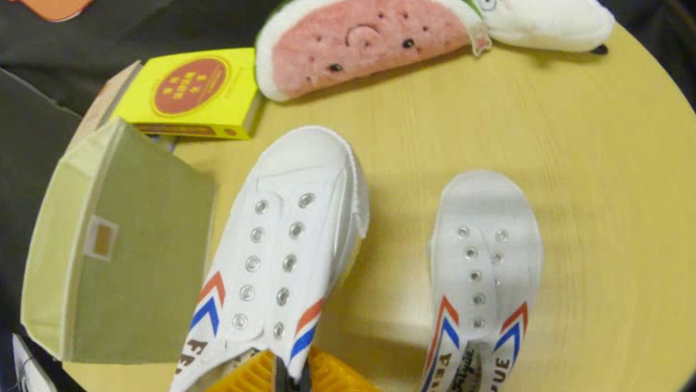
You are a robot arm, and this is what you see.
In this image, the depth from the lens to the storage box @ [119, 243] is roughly 0.23 m.
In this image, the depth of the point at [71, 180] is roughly 0.31 m.
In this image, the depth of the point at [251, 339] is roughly 0.12 m.
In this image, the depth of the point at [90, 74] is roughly 0.55 m.
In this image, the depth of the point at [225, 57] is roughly 0.41 m.
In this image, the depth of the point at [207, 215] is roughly 0.35 m.
